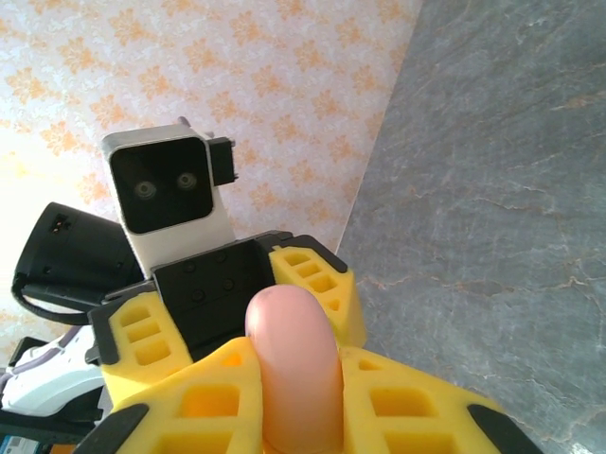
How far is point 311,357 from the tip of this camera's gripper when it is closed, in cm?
1.6

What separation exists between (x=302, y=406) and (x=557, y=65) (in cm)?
42.8

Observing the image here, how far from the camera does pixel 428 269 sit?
0.467 m

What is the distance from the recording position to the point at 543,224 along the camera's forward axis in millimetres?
335

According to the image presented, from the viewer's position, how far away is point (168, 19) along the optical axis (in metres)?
0.630

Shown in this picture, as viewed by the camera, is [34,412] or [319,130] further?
[319,130]

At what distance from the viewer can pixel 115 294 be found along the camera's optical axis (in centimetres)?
16.8

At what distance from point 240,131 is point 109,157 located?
1.922 feet

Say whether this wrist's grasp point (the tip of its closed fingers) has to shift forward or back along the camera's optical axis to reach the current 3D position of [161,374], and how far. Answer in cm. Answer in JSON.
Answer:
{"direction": "forward", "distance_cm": 2.1}

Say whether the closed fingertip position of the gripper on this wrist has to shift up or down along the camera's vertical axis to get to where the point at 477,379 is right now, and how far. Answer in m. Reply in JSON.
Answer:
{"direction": "down", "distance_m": 0.117}

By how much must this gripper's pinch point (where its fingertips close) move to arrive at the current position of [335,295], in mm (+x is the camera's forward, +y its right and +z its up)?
(51, 11, 7)

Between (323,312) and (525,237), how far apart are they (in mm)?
329

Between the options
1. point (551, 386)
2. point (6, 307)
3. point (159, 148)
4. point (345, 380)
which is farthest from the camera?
point (6, 307)

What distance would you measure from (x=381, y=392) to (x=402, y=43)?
80.2 centimetres

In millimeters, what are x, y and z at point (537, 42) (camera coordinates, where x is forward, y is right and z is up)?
(394, 248, 196)

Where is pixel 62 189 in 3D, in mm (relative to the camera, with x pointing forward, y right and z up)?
(653, -434, 61)

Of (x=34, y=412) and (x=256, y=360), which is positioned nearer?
(x=256, y=360)

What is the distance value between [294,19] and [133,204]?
64.3 cm

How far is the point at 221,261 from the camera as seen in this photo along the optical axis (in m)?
0.186

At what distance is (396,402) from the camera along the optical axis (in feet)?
0.232

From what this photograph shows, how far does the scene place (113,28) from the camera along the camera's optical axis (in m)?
0.613

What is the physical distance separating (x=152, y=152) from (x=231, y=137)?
1.892 feet

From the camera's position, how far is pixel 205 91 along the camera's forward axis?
67.5 centimetres

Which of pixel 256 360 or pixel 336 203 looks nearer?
pixel 256 360

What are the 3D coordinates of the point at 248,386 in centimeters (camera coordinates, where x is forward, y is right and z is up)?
(6.9, -1.1, -3.1)

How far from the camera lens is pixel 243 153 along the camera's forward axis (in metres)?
0.723

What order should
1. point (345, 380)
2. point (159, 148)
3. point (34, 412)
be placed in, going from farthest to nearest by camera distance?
1. point (34, 412)
2. point (159, 148)
3. point (345, 380)
